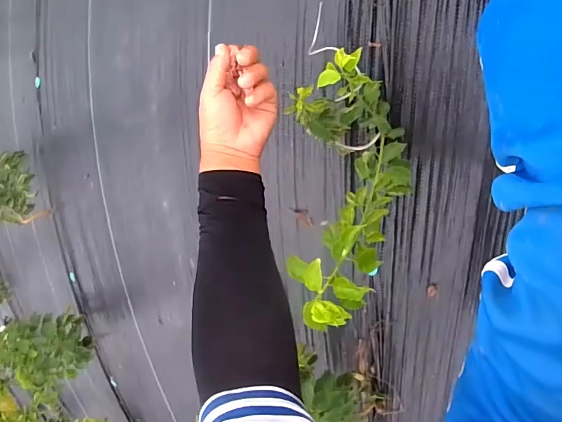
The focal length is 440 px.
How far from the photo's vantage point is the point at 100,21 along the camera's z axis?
0.841 metres

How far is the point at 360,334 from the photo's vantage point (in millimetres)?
787

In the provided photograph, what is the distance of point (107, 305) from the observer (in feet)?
4.073

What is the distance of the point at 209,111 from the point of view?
0.428 meters

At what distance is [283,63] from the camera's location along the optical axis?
64.8cm

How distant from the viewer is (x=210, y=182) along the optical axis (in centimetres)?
43.1

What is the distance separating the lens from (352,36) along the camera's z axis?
57.7 cm

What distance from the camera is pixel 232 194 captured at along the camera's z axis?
422 mm

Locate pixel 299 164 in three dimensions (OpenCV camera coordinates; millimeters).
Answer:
(29, -73, 698)

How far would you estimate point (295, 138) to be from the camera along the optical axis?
68.7cm
